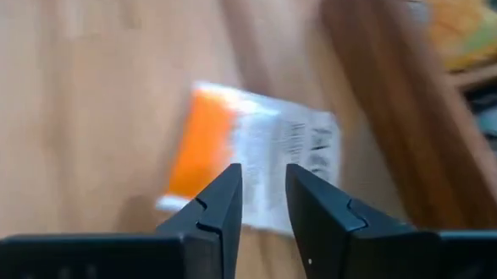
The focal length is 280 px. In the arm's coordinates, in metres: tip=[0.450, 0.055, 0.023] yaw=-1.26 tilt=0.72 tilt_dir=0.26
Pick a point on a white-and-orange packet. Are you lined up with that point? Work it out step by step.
White-and-orange packet: pixel (250, 165)
Going straight down, the gripper lands at: (262, 185)
Gap right in the image ≈ -0.006 m
Gap up in the image ≈ 0.010 m
Image right, in the arm's axes = (cos(yaw), sin(yaw)) = (cos(-1.26), sin(-1.26)) = (0.306, -0.952)
Image up, in the arm's axes = (-sin(yaw), cos(yaw)) = (0.952, 0.306)
Move = gap right × image right + gap up × image up = -0.006 × (0.306, -0.952) + 0.010 × (0.952, 0.306) = (0.008, 0.009) m
Target = tip + move = (0.450, 0.055) + (0.008, 0.009) = (0.458, 0.064) m
Distance to move = √(0.008² + 0.009²) = 0.012 m
Lined up (within 0.02 m)? 0.012 < 0.02, so yes
